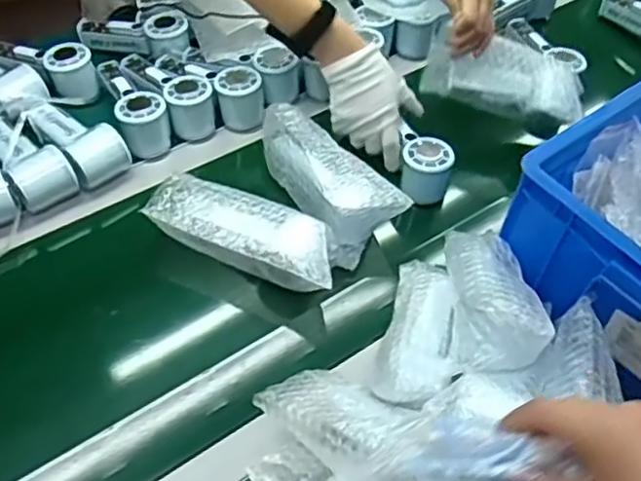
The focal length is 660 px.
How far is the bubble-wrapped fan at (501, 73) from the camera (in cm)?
80.0
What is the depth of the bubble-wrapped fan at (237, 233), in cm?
69.6
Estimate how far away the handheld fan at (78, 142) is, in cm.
76.7
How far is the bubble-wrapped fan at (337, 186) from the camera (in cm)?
73.7
